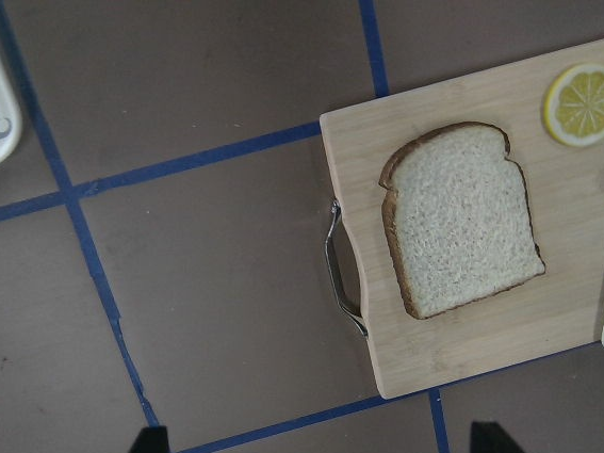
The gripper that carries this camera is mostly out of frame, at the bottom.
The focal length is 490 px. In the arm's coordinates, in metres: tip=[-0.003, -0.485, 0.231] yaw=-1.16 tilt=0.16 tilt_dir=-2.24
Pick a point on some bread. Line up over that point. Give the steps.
Bread: pixel (455, 213)
Spot straight below the gripper: (272, 262)
Error right in the image ≈ 0.134 m
Error up in the image ≈ 0.039 m
Image right, in the arm's axes = (cos(yaw), sin(yaw)) = (cos(-1.16), sin(-1.16)) = (0.399, -0.917)
Image up, in the arm's axes = (-sin(yaw), cos(yaw)) = (0.917, 0.399)
Move = error right * image right + error up * image up = 0.134 * (0.399, -0.917) + 0.039 * (0.917, 0.399) = (0.089, -0.107) m
New position = tip + move = (-0.003, -0.485) + (0.089, -0.107) = (0.086, -0.592) m
Distance to move = sqrt(0.089^2 + (-0.107)^2) = 0.139 m
Already lined up (within 0.02 m)? 0.139 >= 0.02, so no
